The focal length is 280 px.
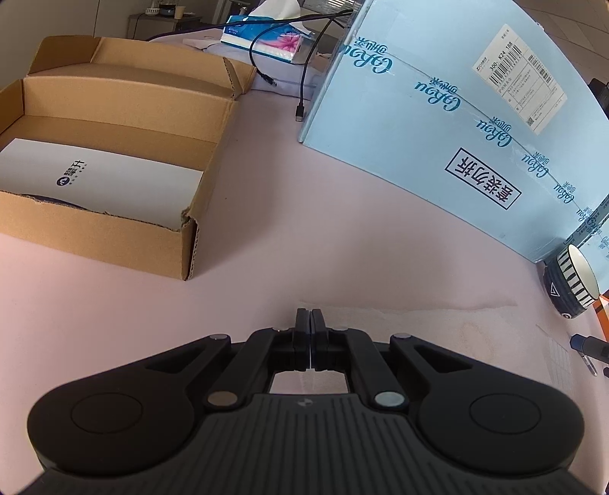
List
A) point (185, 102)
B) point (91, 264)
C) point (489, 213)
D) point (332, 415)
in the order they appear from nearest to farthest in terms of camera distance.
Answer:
1. point (332, 415)
2. point (91, 264)
3. point (185, 102)
4. point (489, 213)

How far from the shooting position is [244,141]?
28.0 cm

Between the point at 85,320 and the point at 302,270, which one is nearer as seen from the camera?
the point at 85,320

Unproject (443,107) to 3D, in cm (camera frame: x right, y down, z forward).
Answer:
(15.0, -15.3, 25.7)

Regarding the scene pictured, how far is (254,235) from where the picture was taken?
203 mm

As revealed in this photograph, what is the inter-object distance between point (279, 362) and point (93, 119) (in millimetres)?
295

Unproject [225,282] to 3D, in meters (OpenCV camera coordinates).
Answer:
(-0.049, 0.021, 0.171)

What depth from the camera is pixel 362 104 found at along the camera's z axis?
272 millimetres

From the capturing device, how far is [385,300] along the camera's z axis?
210 mm

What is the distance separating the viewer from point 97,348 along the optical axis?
0.112 metres

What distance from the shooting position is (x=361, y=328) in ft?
0.609

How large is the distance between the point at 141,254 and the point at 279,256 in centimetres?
9.5

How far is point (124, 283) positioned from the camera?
141 millimetres

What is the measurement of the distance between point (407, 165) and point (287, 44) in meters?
0.295

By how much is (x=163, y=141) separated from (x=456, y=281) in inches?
12.63

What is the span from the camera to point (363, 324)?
0.618 ft

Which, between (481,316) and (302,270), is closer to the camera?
(302,270)

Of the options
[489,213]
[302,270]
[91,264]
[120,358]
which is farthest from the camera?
[489,213]

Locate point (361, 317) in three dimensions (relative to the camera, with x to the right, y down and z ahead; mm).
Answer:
(39, 48, 192)

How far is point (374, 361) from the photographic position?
0.251ft

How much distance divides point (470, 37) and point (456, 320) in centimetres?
28.1

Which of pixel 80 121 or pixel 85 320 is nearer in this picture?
pixel 85 320

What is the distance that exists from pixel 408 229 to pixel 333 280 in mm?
130
